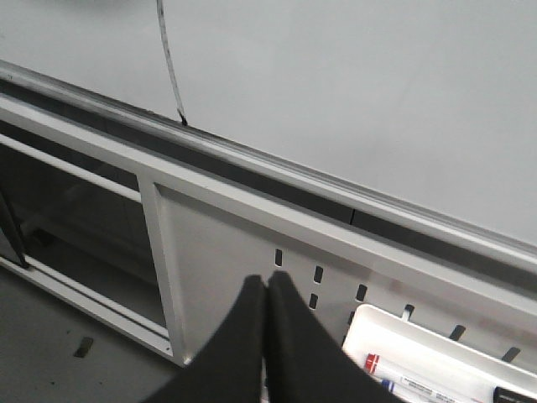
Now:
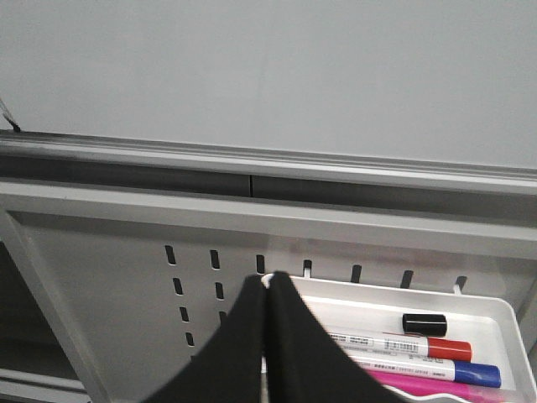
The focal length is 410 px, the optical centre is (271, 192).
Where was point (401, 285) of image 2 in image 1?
[503, 358]
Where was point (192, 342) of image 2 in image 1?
hidden
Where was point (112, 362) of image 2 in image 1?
[199, 325]
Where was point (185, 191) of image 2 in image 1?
[310, 209]
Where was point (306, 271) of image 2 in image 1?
[405, 314]
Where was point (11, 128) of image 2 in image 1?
[180, 120]
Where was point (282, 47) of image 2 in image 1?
[457, 115]
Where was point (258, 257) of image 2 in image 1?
[361, 286]
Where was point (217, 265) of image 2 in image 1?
[319, 280]
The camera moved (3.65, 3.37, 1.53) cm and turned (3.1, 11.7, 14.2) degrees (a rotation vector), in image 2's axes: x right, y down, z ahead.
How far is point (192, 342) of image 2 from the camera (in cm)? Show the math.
Match in image 1: hidden, so can't triangulate
Estimated depth ≈ 44.8 cm
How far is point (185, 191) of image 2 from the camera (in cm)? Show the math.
Match in image 1: (310, 209)
Lens distortion: small
With the camera's turn undone = (310, 209) rotated by (-3.1, -11.7, -14.2) degrees = (233, 231)
Shift in x = 233 − 185 = 48 px
Pixels from centre = 233 − 271 = -38 px
Depth = (focal length × move right − pixels from centre × move ahead) ÷ shift = (410 × 3.65 − (-38) × 1.53) ÷ 48 = (1496.5 − (-58.14)) ÷ 48 = 1554.64 ÷ 48 = 32.4 cm
